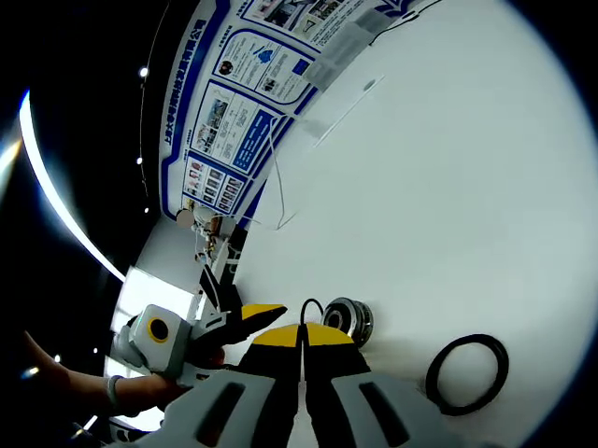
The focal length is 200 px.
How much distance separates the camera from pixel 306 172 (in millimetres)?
435

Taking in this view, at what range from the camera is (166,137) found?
225.1 centimetres

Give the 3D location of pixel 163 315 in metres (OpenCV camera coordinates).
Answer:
(-0.149, 0.091, 0.158)

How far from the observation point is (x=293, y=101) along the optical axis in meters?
1.837

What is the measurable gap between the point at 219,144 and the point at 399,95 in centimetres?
268.0

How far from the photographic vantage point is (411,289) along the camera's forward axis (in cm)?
11.3

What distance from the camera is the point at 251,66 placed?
1.474 m

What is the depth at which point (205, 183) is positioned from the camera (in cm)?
300.2

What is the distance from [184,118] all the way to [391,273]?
2935 mm

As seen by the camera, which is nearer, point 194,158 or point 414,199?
point 414,199

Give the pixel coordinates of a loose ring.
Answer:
[432, 378]

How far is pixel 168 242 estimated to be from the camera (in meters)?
3.855

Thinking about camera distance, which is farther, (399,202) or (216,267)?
(216,267)

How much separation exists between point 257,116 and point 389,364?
8.071ft

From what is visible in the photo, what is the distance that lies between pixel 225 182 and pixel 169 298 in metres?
2.899

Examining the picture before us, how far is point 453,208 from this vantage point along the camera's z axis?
105 millimetres

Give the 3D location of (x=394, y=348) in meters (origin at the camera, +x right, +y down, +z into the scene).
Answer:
(0.060, 0.076, 0.101)

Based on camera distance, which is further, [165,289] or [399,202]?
[165,289]
